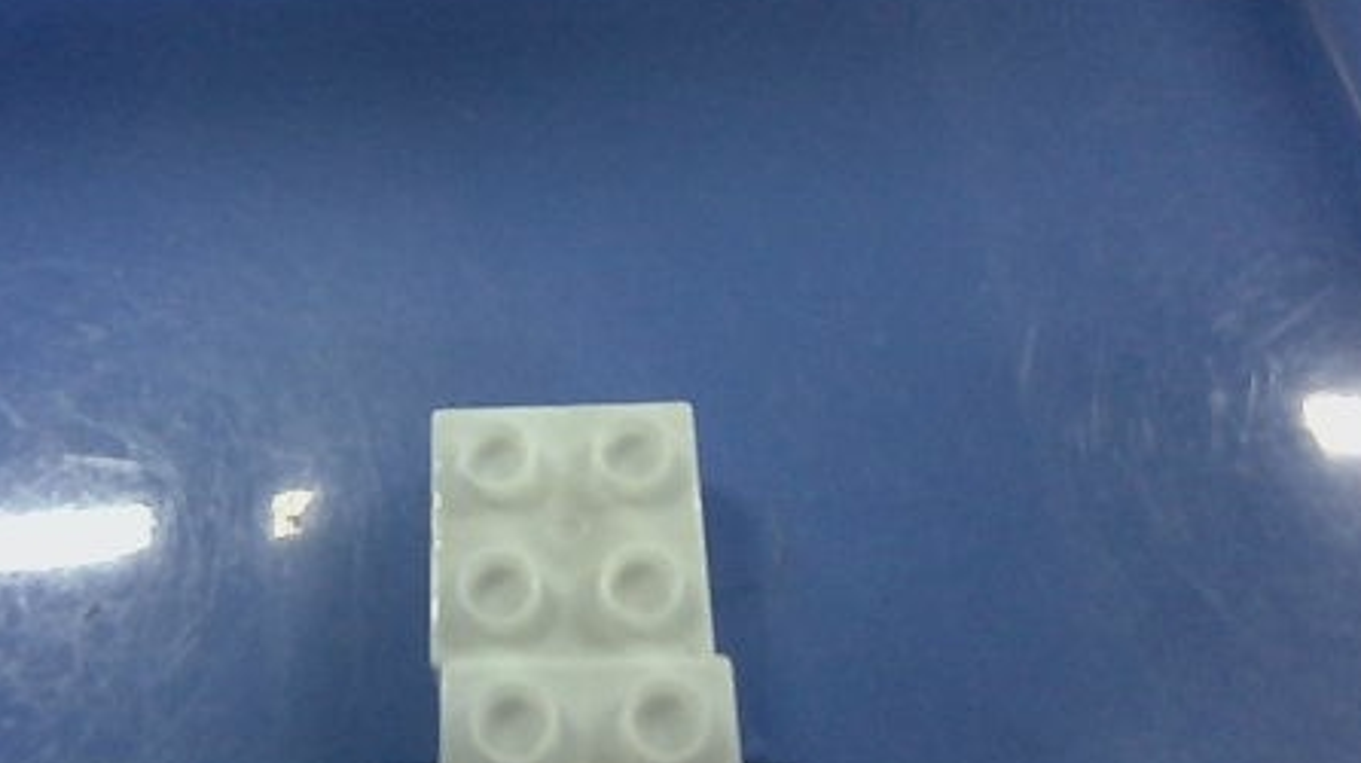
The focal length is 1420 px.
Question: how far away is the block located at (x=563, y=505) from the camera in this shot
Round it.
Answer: Its depth is about 17 centimeters.

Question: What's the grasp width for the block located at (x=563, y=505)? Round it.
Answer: The block located at (x=563, y=505): about 3 centimeters.

